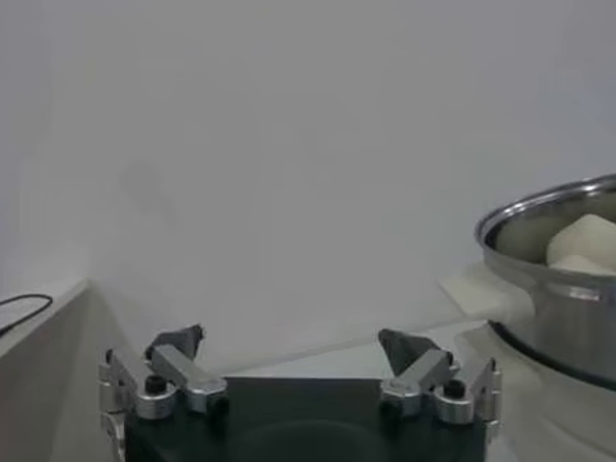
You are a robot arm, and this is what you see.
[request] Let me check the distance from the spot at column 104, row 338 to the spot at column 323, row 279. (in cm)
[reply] Approx. 34.7 centimetres
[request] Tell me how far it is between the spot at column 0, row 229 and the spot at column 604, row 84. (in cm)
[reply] Approx. 87.1 centimetres
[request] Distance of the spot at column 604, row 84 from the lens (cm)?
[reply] Approx. 62.9 centimetres
